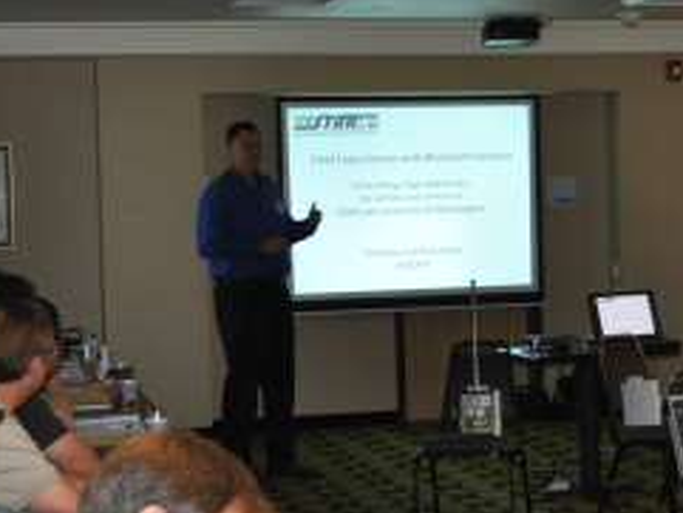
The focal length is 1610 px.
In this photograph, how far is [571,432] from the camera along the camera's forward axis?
10716mm

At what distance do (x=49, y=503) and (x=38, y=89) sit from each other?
23.4 feet

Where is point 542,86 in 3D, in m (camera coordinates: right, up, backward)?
(1.41, 1.20, -11.23)

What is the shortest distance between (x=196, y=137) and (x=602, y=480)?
3738 millimetres

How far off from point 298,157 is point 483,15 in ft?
7.24

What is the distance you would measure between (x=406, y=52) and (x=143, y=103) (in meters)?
1.76

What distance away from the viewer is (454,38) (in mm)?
10724

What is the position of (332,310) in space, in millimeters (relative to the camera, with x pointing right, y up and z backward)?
(-52, -363, -11011)

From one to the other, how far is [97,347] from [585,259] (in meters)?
4.33

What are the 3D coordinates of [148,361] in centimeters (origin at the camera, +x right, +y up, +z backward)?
(-125, -68, -1075)

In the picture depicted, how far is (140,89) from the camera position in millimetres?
10693

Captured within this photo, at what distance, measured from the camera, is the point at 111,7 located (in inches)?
333

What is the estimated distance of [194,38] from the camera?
10.4 meters

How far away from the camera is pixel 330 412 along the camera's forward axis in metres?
11.3

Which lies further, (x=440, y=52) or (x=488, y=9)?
(x=440, y=52)

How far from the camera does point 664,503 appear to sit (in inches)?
315

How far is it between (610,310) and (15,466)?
5.29 m

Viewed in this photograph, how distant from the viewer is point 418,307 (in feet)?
36.4

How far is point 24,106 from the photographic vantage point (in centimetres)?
1081

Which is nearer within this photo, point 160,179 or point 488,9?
point 488,9
